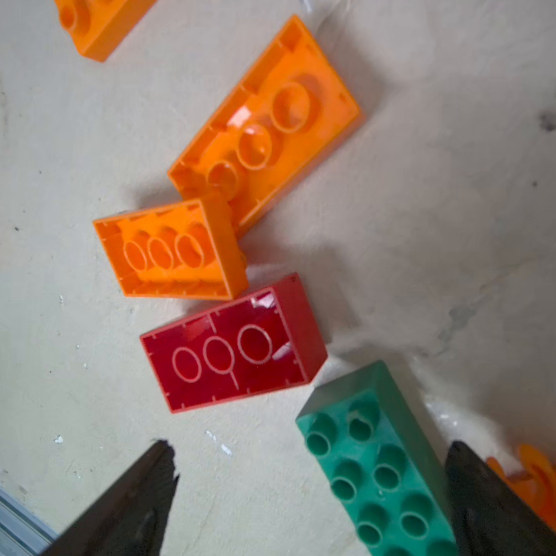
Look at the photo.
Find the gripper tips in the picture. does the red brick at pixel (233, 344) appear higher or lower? Higher.
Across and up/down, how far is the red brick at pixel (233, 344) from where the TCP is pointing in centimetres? Left: 2.5 centimetres, then up: 1.4 centimetres.
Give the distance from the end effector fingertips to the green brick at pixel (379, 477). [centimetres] 2.8 centimetres.
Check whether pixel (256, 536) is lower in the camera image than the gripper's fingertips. Yes.
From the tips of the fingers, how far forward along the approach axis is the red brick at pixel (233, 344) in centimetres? 3.4 centimetres.
